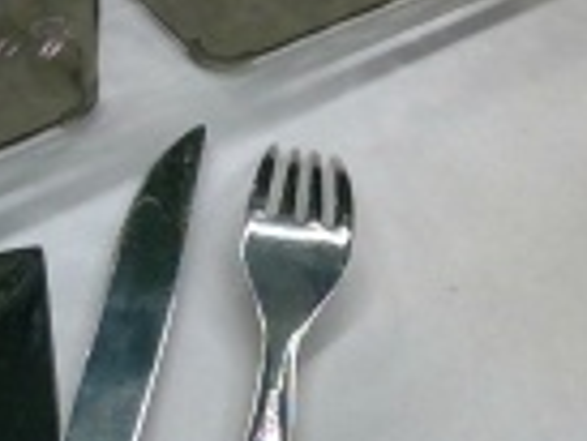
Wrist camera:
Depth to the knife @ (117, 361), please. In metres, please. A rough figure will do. 0.19 m
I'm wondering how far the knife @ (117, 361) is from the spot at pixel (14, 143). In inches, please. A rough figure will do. 3 in
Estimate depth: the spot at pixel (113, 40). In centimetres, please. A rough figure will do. 27 cm
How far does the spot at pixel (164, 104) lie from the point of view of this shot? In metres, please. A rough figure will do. 0.25 m
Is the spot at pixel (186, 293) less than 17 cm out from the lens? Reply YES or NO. NO
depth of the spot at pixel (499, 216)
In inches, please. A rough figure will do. 10 in
